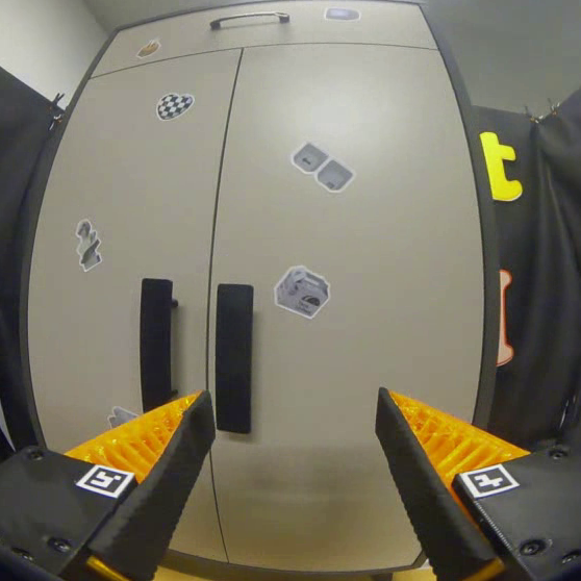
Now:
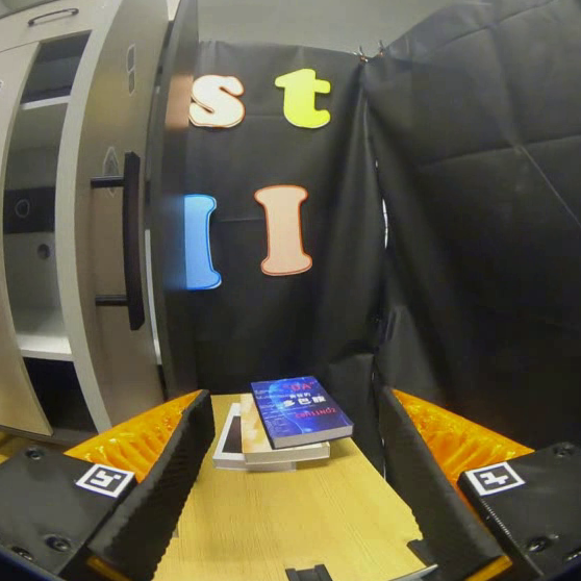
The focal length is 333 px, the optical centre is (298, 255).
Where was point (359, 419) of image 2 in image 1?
hidden
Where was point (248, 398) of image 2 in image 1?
hidden
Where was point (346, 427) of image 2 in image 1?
hidden
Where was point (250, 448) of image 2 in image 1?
hidden
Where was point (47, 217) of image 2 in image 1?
hidden
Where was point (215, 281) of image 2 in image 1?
hidden
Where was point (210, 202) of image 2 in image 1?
hidden
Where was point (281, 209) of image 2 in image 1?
hidden
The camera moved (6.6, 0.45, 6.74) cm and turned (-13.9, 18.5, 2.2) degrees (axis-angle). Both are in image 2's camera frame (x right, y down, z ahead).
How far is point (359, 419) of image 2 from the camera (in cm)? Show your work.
Same point in image 1: hidden, so can't triangulate
Estimated depth ≈ 41.1 cm
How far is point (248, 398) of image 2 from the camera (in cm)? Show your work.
Same point in image 1: hidden, so can't triangulate
Estimated depth ≈ 31.0 cm
